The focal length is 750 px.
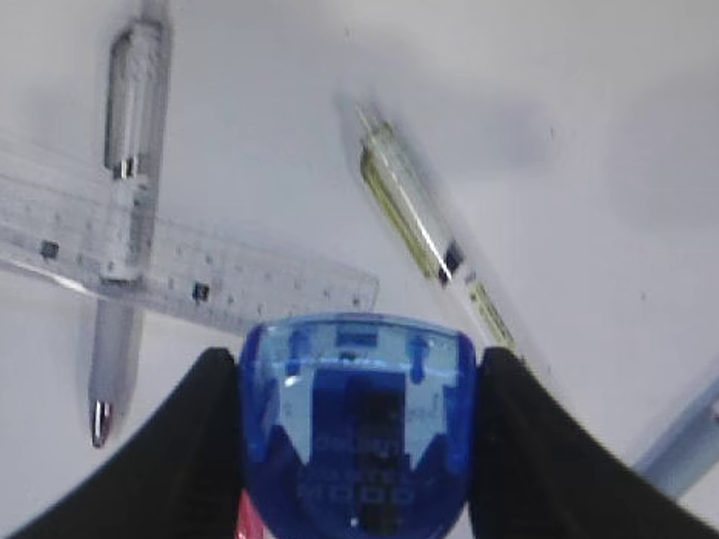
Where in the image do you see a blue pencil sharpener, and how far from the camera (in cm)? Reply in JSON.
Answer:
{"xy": [356, 450], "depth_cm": 11.0}

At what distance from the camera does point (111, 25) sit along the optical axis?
0.825 ft

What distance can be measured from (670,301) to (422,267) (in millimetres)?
78

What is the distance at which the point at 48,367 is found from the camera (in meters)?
0.265

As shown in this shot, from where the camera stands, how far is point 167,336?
260mm

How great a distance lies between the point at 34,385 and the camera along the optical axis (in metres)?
0.266

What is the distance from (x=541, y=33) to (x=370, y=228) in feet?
0.274

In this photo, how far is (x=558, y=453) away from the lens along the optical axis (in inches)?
3.42

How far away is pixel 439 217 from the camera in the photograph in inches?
9.50

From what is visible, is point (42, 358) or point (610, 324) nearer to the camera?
point (610, 324)

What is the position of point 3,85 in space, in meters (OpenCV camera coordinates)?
(-0.122, -0.063, 0.258)

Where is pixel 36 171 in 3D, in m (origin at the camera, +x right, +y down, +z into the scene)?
(-0.110, -0.033, 0.257)

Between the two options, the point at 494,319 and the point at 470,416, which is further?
the point at 494,319

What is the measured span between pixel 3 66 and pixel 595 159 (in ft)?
0.660

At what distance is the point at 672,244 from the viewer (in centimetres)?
24.0

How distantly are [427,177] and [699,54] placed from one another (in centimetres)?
9.3

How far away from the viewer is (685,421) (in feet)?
0.800

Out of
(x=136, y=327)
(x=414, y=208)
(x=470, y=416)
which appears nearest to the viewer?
(x=470, y=416)
